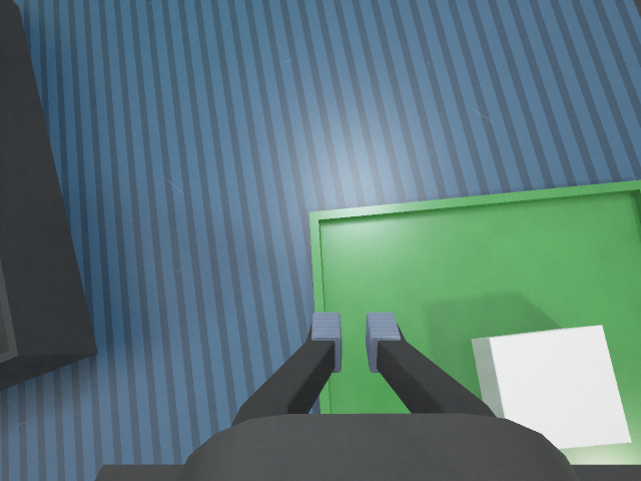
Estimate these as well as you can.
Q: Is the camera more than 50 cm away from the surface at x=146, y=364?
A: no
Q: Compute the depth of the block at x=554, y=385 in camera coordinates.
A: about 22.7 cm
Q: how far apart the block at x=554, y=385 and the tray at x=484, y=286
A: about 8.0 cm
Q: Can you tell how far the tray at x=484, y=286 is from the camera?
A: about 29.4 cm
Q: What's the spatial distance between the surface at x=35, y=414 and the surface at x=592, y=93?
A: about 43.6 cm
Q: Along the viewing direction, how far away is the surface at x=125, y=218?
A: about 34.3 cm
